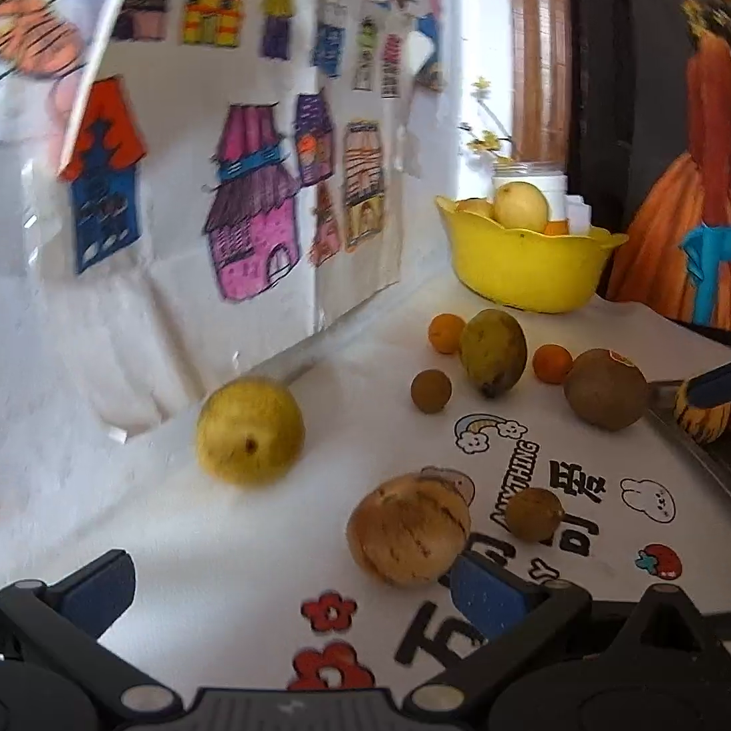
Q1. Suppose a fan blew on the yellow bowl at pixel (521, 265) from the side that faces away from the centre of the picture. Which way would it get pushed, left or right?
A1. left

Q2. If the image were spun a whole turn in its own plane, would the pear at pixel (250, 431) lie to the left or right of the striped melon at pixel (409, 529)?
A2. left

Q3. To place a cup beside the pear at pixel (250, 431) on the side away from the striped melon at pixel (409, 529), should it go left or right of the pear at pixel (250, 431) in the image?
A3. left

